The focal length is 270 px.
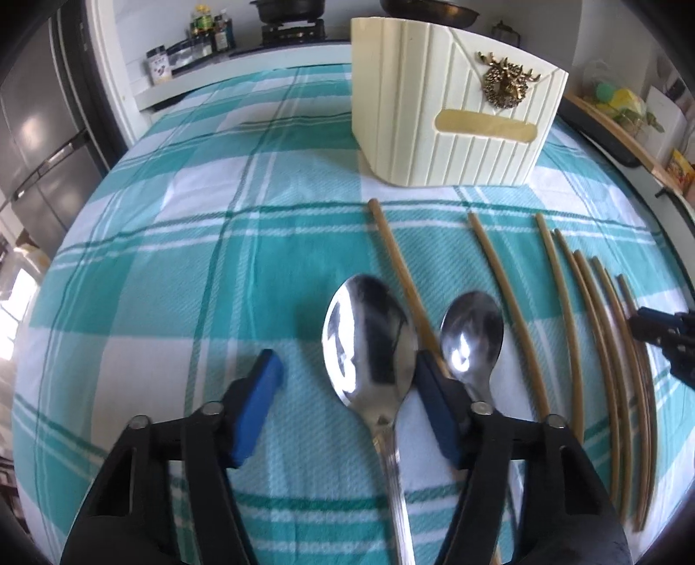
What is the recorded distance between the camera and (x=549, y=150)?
250 millimetres

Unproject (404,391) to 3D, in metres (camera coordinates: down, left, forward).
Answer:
(0.043, -0.024, 0.104)

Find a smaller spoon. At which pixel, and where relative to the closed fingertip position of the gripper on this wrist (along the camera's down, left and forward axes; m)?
(471, 335), offset (-0.014, -0.055, -0.024)

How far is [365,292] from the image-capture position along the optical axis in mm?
115

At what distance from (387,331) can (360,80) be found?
195mm

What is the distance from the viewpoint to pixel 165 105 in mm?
445

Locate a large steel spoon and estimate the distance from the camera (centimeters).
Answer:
[369,343], 10.9 centimeters

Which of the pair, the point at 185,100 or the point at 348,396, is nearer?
the point at 348,396

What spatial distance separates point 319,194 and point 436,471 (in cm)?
18.2

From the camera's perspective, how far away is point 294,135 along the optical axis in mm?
237

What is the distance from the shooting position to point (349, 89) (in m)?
0.327

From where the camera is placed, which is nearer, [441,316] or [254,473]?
[254,473]

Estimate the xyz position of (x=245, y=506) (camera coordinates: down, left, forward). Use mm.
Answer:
(95, 44, 82)

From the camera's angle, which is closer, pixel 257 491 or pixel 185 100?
pixel 257 491

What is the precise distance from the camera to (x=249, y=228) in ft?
0.547

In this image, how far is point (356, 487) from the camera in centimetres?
8.9

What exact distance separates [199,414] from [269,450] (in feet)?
0.140

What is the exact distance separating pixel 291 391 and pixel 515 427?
3.64 inches

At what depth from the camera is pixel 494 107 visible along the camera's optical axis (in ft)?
0.426

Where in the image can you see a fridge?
[38, 130]
